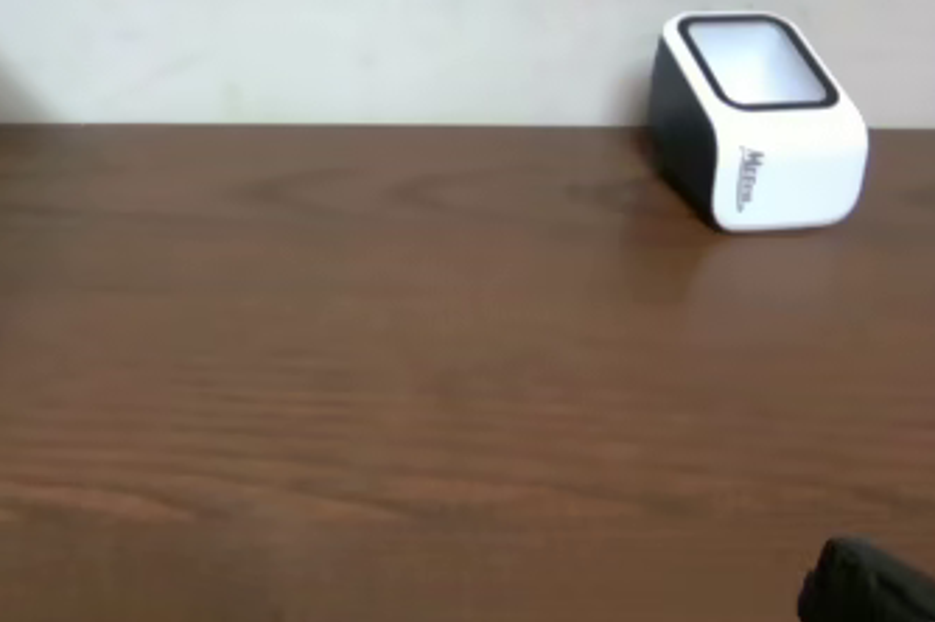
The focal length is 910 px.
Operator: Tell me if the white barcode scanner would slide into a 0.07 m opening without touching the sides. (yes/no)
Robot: no
